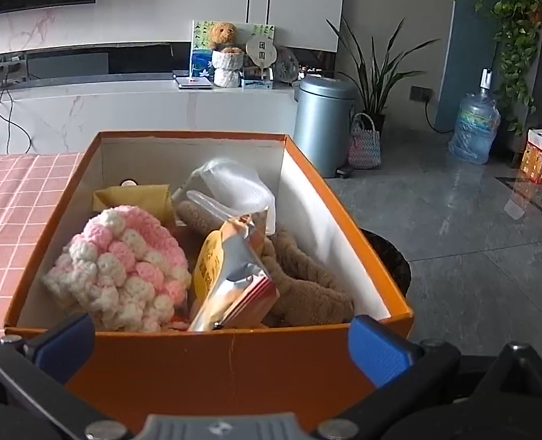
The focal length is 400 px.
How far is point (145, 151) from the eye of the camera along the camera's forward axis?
15.97 inches

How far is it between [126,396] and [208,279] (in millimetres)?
95

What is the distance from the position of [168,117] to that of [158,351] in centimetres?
151.1

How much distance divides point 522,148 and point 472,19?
34.30 inches

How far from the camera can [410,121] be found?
222.4 centimetres

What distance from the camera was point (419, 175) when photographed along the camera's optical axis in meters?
1.86

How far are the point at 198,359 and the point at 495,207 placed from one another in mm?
1879

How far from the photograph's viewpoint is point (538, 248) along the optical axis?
4.588 ft

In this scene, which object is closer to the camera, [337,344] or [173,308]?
[337,344]

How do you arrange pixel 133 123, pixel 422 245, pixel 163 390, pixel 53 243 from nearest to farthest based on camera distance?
1. pixel 163 390
2. pixel 53 243
3. pixel 422 245
4. pixel 133 123

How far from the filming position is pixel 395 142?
222.5 centimetres

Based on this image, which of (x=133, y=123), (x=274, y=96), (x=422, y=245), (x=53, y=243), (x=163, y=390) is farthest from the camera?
(x=274, y=96)

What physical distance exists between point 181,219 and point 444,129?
92.61 inches

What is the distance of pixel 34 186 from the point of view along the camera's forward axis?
1.649 ft

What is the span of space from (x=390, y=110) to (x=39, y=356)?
7.528 feet

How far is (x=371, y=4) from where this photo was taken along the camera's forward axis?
1.79 metres

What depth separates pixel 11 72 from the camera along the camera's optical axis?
1418 millimetres

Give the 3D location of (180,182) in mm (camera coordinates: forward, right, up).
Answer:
(433, -101, 43)

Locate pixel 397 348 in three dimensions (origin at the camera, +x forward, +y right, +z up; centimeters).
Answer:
(11.3, 4.0, -3.9)

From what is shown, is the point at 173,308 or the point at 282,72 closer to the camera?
the point at 173,308

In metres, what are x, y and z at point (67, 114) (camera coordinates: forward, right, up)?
(1.408, -0.813, 0.435)

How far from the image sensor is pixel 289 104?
5.528 ft

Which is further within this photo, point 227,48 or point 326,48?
point 326,48
